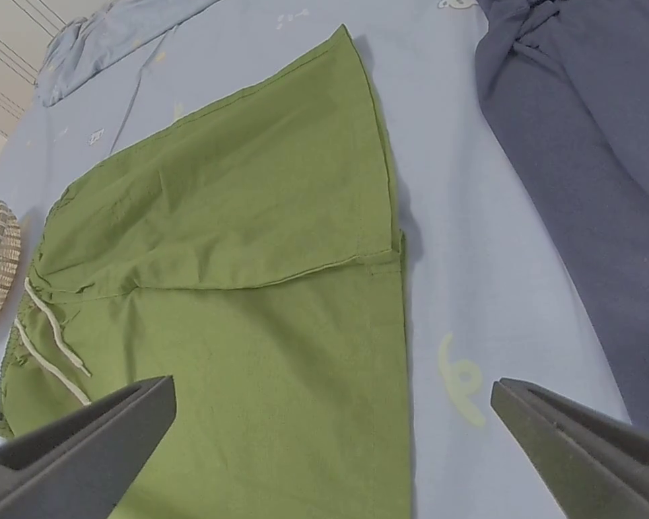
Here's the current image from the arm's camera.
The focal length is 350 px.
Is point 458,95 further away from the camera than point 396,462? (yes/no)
Yes.
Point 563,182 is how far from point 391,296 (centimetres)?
13.1
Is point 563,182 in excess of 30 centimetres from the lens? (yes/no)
No.
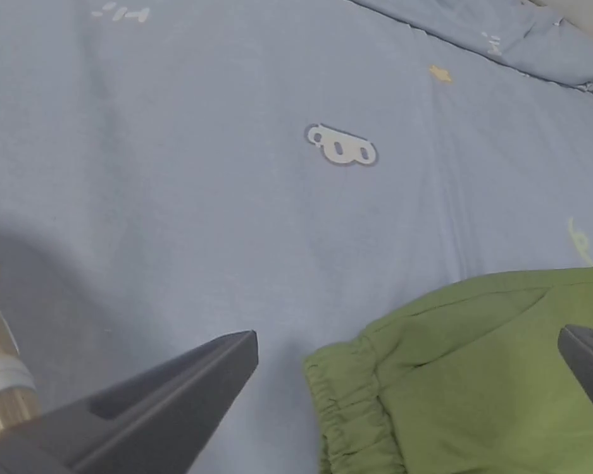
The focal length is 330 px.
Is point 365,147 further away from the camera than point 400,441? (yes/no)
Yes.
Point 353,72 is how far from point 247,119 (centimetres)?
11.8
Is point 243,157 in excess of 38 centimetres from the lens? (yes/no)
No.
